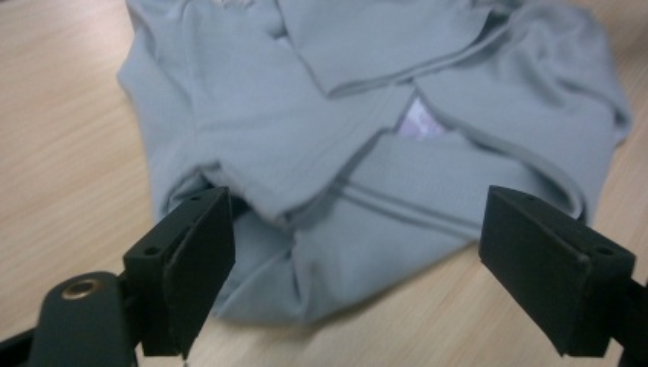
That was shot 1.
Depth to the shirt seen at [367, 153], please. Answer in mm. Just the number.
154
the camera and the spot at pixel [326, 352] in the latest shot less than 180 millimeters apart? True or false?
true
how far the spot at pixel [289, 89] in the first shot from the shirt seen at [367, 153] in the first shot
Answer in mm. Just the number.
89
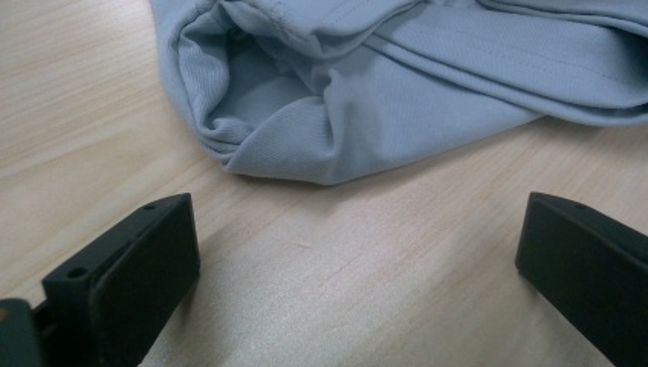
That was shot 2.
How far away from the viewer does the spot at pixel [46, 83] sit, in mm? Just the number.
143
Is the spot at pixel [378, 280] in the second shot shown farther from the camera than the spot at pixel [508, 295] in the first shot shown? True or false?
false
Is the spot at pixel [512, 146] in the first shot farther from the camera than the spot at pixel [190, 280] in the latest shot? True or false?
true
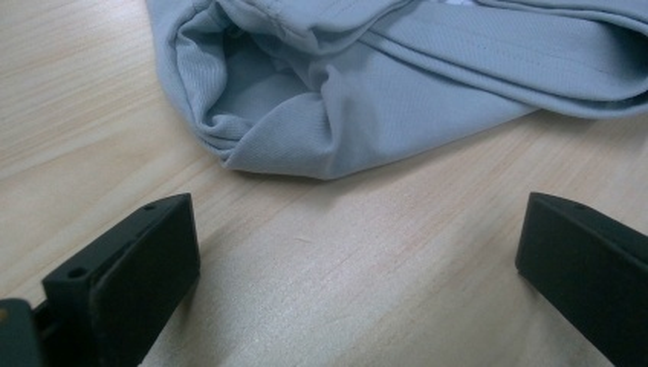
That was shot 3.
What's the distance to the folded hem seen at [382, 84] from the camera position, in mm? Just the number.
116
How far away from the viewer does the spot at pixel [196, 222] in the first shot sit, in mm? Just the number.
76
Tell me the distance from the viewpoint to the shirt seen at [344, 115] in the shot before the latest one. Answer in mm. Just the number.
99
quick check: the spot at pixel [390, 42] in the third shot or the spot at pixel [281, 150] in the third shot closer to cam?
spot at pixel [281, 150] in the third shot
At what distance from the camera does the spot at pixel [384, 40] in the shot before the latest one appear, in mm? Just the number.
119
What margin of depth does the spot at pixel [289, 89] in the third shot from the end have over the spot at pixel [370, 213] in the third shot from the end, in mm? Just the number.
75
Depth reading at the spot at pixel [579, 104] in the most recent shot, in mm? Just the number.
114
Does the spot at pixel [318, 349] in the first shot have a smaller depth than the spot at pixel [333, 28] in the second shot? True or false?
false
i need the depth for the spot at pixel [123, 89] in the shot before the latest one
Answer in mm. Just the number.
140
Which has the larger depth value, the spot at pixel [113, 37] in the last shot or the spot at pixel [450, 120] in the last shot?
spot at pixel [113, 37] in the last shot
